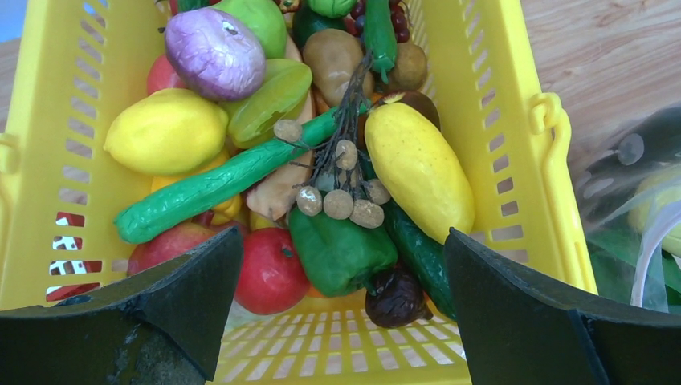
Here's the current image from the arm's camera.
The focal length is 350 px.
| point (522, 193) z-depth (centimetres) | 21.0 |
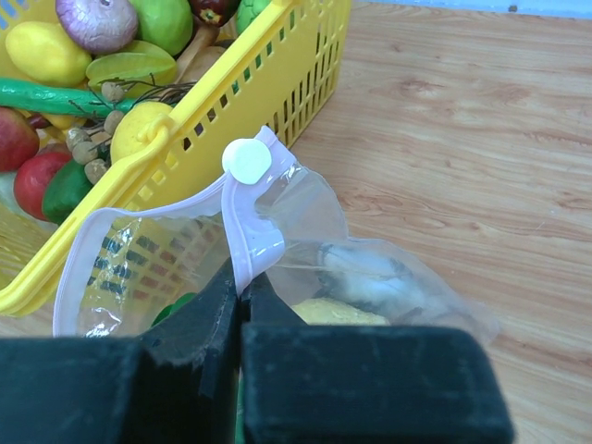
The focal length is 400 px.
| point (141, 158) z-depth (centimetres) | 23.9 |
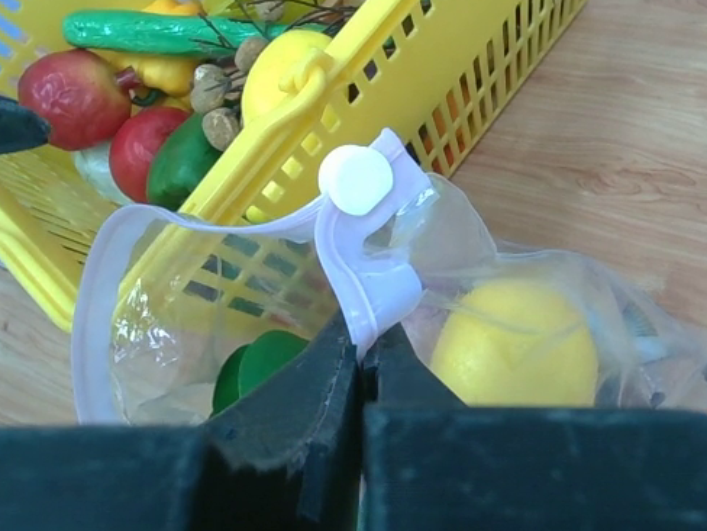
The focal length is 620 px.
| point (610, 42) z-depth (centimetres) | 49.1 |
